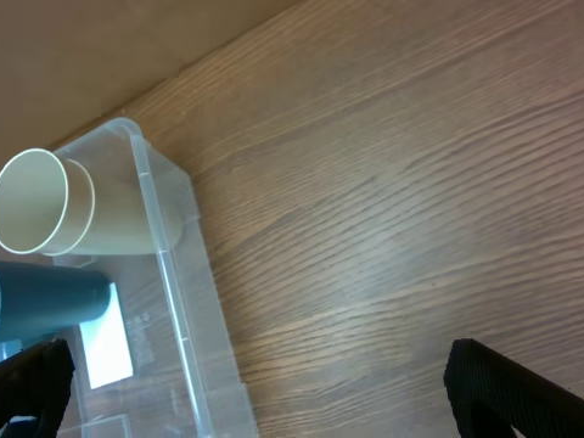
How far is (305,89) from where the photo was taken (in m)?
0.483

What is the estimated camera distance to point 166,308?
48.6 centimetres

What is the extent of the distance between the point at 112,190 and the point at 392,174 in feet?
0.952

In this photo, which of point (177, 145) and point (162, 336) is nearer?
point (162, 336)

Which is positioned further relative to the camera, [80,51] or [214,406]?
[80,51]

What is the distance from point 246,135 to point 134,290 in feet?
0.817

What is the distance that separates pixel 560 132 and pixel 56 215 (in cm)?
50.1

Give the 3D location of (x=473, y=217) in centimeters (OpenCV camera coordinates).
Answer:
(18.0, -0.2, 41.2)

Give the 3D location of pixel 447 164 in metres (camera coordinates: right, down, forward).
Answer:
(0.160, -0.056, 0.427)

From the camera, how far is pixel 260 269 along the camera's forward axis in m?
0.464

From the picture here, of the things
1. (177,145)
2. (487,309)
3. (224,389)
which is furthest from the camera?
(177,145)

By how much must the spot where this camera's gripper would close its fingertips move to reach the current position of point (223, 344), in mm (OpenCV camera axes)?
(-71, 112, 361)

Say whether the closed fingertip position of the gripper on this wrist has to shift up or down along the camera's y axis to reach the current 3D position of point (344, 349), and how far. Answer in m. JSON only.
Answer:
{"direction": "down", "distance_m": 0.104}

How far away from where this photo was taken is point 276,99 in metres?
0.492

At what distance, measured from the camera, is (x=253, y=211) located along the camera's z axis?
1.565 feet

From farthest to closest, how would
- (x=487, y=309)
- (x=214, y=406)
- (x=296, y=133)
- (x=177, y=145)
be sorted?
(x=177, y=145) > (x=296, y=133) > (x=487, y=309) > (x=214, y=406)

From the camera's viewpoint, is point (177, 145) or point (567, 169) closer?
point (567, 169)

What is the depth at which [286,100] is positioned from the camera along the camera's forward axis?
1.600 ft

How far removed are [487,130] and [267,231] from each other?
0.839ft

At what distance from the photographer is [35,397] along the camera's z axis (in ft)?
0.252

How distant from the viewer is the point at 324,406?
1.384 ft

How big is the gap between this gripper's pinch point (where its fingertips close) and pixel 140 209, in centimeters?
34.2

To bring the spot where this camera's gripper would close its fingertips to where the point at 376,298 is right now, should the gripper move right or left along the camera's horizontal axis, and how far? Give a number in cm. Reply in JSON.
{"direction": "right", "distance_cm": 9.7}

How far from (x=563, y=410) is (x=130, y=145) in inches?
16.25

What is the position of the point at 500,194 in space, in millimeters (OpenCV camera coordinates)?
(204, -25, 409)

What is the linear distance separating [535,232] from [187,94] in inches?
17.22

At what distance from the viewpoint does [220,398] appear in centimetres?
41.5
